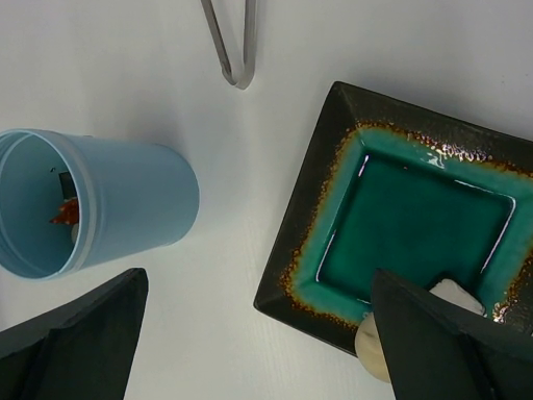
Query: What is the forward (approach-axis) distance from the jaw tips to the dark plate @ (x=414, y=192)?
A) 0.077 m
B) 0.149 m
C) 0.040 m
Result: B) 0.149 m
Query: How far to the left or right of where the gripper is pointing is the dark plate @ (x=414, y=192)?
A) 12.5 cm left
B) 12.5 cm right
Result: B) 12.5 cm right
